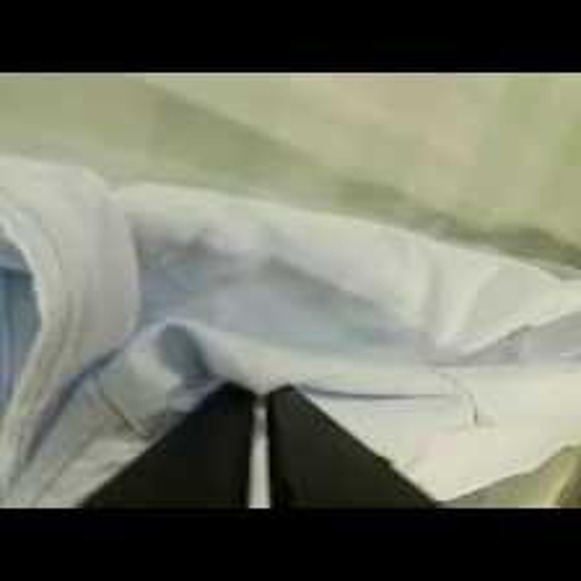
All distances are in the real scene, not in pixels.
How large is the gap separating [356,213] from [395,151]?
0.028m

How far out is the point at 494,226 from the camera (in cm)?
31.8

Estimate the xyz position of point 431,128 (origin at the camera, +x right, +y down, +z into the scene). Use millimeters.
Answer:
(63, -68, 245)

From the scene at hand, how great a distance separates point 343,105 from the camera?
8.36 inches

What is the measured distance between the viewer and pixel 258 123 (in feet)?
0.618

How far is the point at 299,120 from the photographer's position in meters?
0.203

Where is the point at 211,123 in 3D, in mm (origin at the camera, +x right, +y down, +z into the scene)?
(-17, -50, 177)

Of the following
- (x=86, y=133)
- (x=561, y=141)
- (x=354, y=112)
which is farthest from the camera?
(x=561, y=141)

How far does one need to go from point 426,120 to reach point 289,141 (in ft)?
0.232

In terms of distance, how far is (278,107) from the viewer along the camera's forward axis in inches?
7.67

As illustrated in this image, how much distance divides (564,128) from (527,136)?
0.034m

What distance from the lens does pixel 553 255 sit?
388mm

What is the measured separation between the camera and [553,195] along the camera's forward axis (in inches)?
13.65

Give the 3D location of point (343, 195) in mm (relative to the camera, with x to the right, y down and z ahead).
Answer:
(27, -38, 229)

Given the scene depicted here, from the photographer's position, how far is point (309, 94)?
20.1cm

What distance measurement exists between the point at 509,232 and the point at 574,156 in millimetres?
61

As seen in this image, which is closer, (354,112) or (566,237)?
(354,112)

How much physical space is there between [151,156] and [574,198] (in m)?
0.291

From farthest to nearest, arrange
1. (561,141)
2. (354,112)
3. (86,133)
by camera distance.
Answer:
(561,141), (354,112), (86,133)

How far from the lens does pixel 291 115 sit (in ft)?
0.654

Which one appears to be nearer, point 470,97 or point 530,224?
point 470,97

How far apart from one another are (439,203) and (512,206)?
0.068 m
